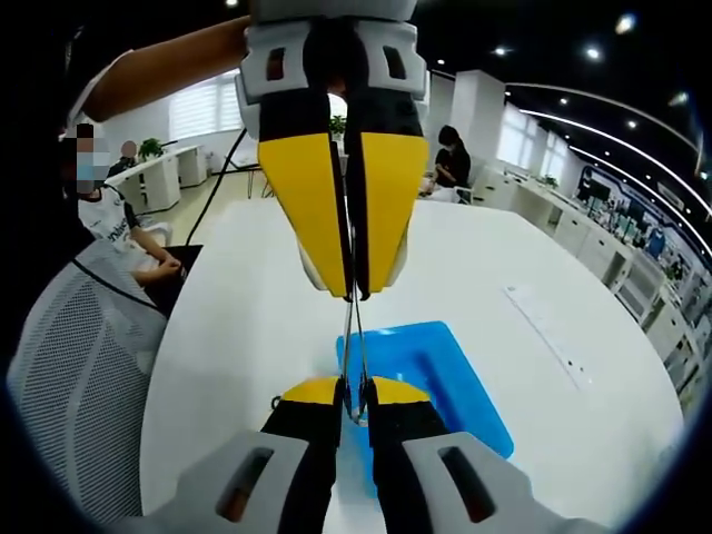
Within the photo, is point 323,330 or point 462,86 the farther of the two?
point 462,86

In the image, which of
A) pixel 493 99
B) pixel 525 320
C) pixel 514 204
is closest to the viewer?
pixel 525 320

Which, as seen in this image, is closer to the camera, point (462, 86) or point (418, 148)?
point (418, 148)

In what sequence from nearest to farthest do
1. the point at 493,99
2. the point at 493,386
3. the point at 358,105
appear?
1. the point at 358,105
2. the point at 493,386
3. the point at 493,99

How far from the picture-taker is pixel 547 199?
1.985 metres

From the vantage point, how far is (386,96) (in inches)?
2.44

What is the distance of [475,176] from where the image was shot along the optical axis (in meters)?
2.060

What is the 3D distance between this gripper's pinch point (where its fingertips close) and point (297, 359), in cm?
14.5

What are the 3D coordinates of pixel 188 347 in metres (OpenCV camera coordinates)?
(-0.211, 0.094, 0.225)

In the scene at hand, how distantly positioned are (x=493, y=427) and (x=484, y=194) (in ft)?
12.724

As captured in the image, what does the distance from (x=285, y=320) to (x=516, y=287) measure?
0.441m

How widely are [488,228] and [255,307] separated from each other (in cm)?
69.3

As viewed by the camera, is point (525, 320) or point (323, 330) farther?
point (525, 320)

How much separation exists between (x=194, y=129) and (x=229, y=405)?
4.884 meters

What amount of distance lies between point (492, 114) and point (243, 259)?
4.813m

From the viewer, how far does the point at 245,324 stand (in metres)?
0.274

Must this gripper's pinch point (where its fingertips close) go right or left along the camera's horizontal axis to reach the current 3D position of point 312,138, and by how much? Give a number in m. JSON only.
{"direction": "left", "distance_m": 0.017}

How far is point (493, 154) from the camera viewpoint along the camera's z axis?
11.883ft

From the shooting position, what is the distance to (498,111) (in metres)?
3.094

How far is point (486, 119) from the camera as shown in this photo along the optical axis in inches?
124.95

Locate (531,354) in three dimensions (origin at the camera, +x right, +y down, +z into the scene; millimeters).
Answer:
(261, 125, 271)

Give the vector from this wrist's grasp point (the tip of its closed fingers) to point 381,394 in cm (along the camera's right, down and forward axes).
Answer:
(0.5, -1.2, -4.0)

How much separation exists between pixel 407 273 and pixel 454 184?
2060mm

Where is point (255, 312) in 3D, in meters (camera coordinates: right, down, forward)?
(-0.140, 0.054, 0.293)

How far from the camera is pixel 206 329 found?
253 mm

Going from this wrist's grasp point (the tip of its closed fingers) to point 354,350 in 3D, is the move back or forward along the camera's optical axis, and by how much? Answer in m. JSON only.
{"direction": "forward", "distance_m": 0.094}

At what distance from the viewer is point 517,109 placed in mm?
3184
